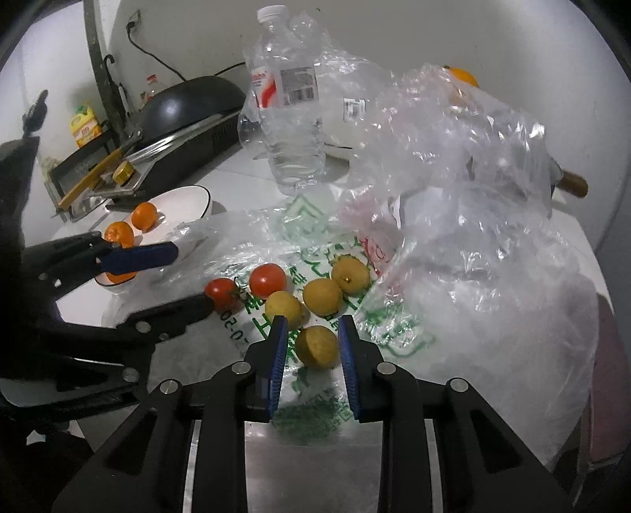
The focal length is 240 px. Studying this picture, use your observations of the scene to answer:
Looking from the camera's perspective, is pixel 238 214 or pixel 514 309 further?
pixel 238 214

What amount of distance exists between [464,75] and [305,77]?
0.293 m

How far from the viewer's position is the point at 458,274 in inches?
5.32

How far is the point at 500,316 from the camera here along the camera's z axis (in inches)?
4.19

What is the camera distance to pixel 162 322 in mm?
105

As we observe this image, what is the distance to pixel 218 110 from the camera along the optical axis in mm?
404

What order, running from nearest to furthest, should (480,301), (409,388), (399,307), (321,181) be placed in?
(409,388) < (480,301) < (399,307) < (321,181)

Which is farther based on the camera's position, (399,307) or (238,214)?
(238,214)

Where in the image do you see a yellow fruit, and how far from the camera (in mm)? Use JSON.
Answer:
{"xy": [318, 346], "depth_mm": 126}

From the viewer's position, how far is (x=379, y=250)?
17.2 centimetres

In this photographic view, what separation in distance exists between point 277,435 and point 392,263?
0.124m

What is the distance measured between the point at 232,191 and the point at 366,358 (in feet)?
0.988

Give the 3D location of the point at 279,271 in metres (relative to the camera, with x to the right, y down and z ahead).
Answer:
(-0.023, 0.009, 0.172)

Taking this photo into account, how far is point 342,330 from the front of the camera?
0.106m

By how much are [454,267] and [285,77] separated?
0.709 feet

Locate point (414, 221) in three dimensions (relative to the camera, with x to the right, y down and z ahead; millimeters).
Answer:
(63, -22, 140)

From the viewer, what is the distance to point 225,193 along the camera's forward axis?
32.2 centimetres

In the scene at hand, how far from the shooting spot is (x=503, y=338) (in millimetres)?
107
